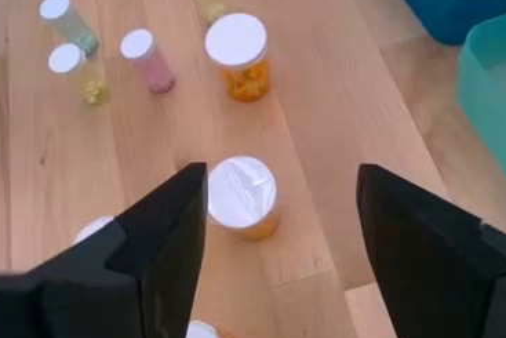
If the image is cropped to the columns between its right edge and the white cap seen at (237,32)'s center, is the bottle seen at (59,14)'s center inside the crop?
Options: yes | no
no
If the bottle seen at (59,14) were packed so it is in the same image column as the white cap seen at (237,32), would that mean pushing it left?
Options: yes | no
no
